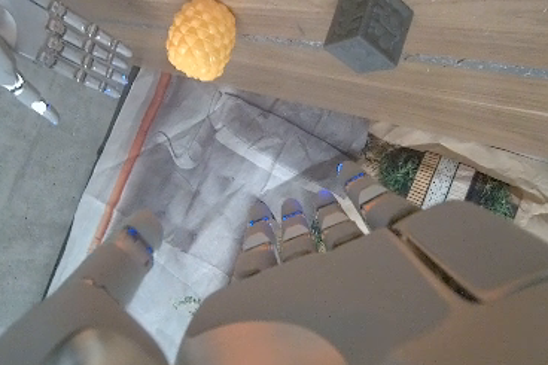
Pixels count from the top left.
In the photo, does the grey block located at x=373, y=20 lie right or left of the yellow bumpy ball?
right
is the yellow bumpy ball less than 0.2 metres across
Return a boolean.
true
